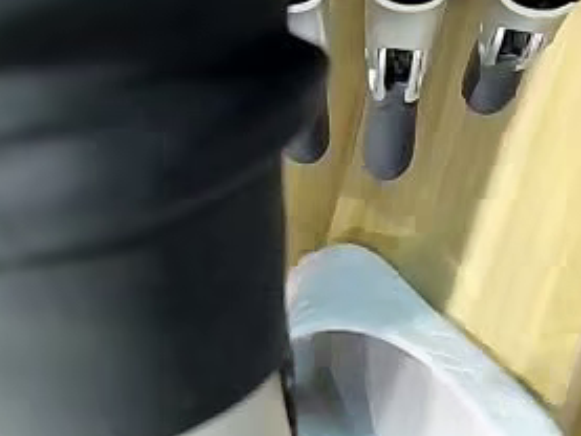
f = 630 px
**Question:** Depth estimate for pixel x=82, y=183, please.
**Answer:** Estimated at 4.9 centimeters.

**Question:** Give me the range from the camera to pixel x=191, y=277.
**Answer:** Close to 5.7 centimeters.

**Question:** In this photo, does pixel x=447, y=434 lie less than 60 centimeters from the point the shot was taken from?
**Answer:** yes

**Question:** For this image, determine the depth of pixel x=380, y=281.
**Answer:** Estimated at 35.1 centimeters.

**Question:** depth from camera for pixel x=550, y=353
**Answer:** 25.2 centimeters.

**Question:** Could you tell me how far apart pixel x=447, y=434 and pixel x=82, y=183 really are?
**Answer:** ~26.7 centimeters

